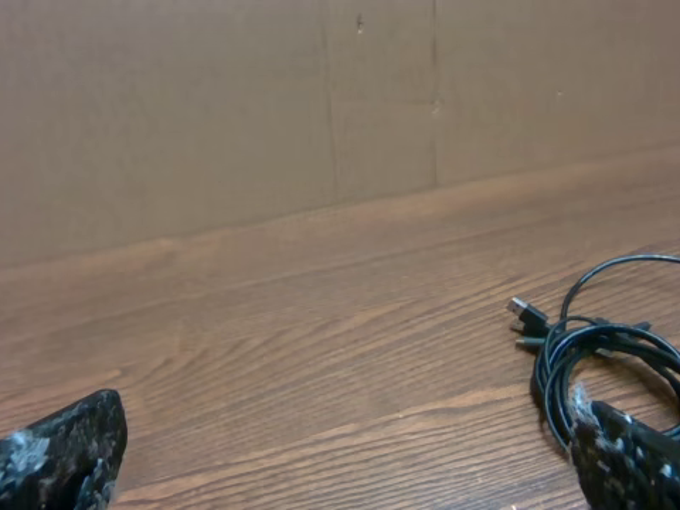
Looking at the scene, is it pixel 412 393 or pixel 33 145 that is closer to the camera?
pixel 412 393

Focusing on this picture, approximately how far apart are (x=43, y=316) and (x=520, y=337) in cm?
45.7

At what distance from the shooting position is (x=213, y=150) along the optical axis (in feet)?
1.872

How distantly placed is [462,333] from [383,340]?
66mm

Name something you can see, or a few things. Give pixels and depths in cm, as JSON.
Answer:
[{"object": "coil", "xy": [546, 381], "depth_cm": 30.1}]

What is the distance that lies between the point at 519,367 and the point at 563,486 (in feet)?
0.319

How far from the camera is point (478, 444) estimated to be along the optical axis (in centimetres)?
28.5

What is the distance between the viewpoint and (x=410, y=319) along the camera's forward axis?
402mm

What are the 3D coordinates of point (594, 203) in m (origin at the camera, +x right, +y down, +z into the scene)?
(0.322, -0.065, 0.569)

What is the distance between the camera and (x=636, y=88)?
26.87 inches

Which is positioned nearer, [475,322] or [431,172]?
[475,322]

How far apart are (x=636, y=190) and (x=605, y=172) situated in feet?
0.244

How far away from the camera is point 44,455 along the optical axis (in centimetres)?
7.2

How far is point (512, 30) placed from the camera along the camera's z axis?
1.962ft

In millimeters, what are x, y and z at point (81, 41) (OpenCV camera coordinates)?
(-270, -223, 488)

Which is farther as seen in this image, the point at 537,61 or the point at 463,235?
the point at 537,61

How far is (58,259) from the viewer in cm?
58.0

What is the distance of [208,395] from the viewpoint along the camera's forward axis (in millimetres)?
347
